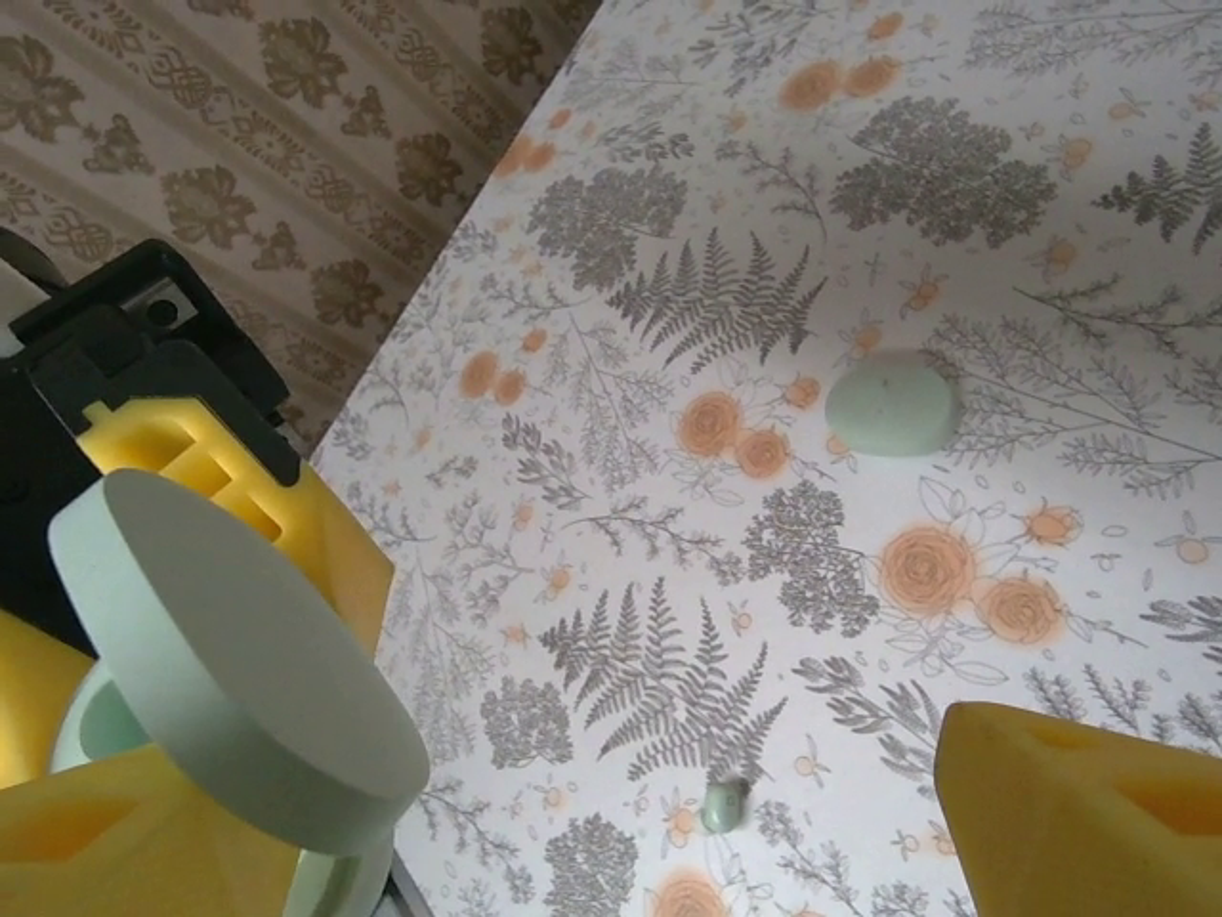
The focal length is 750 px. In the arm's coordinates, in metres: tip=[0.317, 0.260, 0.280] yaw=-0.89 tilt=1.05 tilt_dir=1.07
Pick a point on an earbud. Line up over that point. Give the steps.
Earbud: at (722, 805)
Spot straight below the gripper: (995, 809)
Gap right in the image ≈ -0.114 m
Gap up in the image ≈ 0.006 m
Image right, in the arm's axes = (cos(yaw), sin(yaw)) = (cos(-0.89), sin(-0.89)) = (0.629, -0.777)
Image up, in the arm's axes = (-sin(yaw), cos(yaw)) = (0.777, 0.629)
Move = gap right × image right + gap up × image up = -0.114 × (0.629, -0.777) + 0.006 × (0.777, 0.629) = (-0.067, 0.092) m
Goal = tip + move = (0.317, 0.260) + (-0.067, 0.092) = (0.250, 0.352) m
Distance to move = √((-0.067)² + 0.092²) = 0.114 m
Lined up before moving (within 0.02 m)? 0.114 ≥ 0.02, so no
